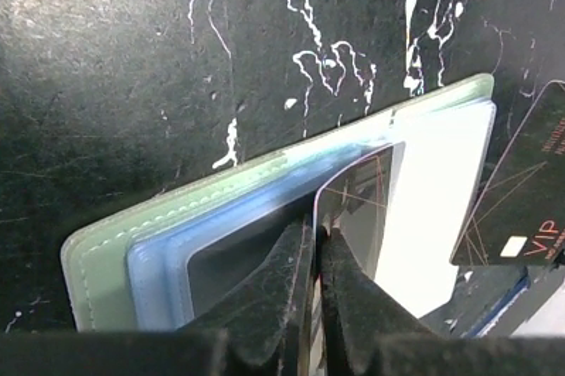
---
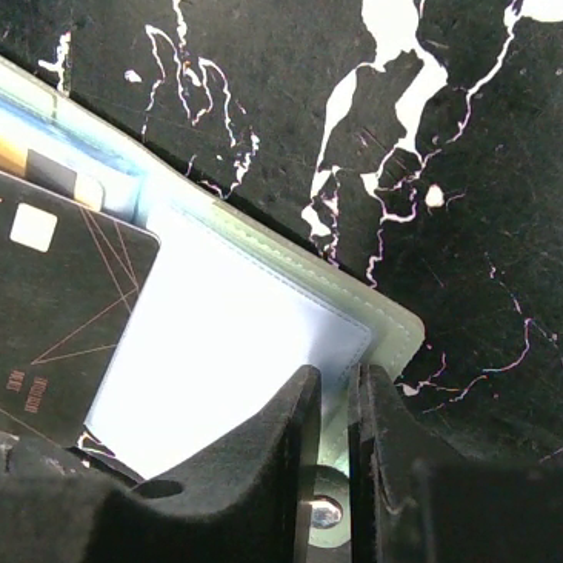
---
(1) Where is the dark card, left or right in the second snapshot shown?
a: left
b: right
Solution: a
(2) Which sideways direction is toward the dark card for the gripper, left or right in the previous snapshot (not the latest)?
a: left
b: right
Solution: b
